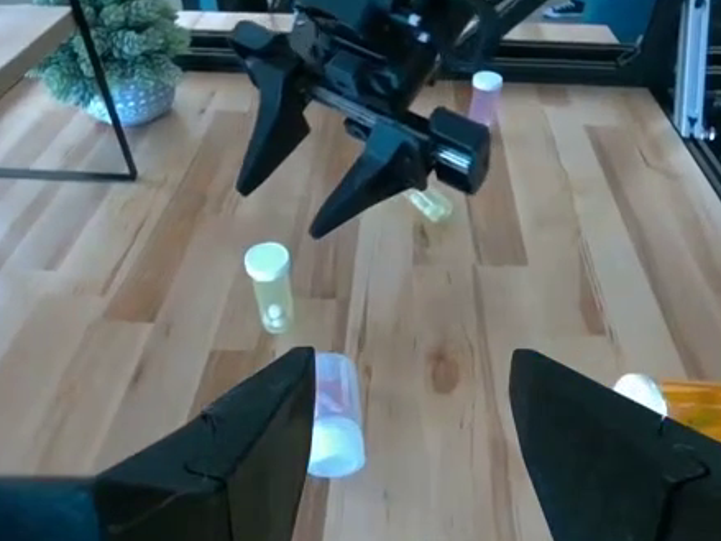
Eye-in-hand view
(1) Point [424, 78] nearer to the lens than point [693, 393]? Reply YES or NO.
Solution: NO
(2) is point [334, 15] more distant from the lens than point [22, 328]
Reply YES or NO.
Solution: NO
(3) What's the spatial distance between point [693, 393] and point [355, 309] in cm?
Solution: 21.0
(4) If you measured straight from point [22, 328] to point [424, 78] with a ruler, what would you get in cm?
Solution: 31.6
